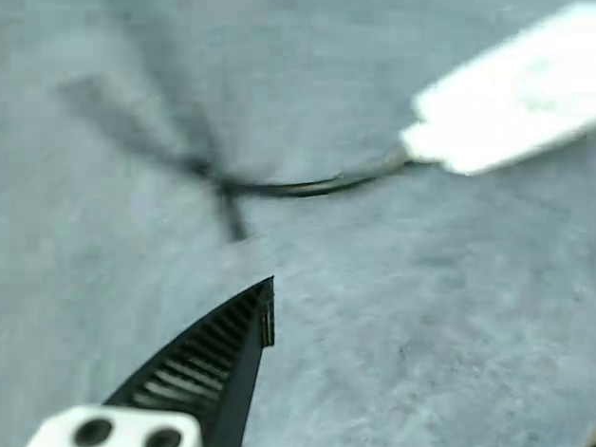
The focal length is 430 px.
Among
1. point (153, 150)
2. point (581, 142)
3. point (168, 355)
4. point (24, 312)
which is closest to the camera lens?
point (168, 355)

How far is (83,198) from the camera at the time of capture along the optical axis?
0.586 ft

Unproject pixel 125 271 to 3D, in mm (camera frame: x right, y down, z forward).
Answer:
(-75, 21, 186)

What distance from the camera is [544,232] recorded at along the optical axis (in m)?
0.142

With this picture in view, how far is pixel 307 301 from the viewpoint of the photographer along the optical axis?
0.172 m

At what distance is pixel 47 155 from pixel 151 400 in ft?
0.441

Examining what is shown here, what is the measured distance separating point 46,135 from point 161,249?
0.065 meters

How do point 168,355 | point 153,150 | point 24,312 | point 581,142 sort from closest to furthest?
point 168,355 < point 581,142 < point 153,150 < point 24,312

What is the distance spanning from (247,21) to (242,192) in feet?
0.193

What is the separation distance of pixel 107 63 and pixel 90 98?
0.051ft

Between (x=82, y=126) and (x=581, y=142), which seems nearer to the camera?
(x=581, y=142)

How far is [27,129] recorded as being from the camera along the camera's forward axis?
0.174 m

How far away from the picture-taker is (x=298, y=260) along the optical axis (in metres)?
0.167

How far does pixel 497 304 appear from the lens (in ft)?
0.508

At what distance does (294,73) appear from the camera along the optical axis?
14.5cm

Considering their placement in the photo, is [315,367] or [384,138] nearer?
[384,138]

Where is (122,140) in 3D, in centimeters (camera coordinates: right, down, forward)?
(-6.8, -3.2, 16.6)

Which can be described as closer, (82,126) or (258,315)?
(258,315)

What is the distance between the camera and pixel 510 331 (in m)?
0.158

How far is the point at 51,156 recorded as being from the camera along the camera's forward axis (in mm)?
175

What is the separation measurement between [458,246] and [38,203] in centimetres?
17.2

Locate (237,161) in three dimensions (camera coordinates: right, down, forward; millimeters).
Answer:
(-22, -23, 159)

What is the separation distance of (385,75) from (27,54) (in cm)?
13.6
